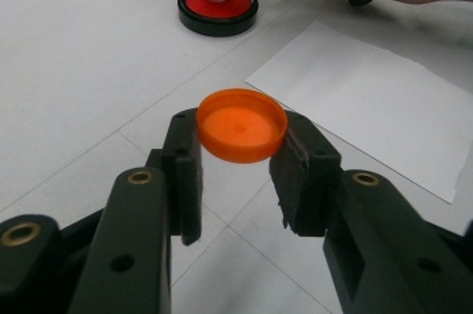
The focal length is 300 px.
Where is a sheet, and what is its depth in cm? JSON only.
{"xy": [377, 115], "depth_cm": 20.2}
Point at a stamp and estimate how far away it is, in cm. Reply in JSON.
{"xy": [217, 14], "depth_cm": 23.8}
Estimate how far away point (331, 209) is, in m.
0.084
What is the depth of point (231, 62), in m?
0.225
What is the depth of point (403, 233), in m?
0.061
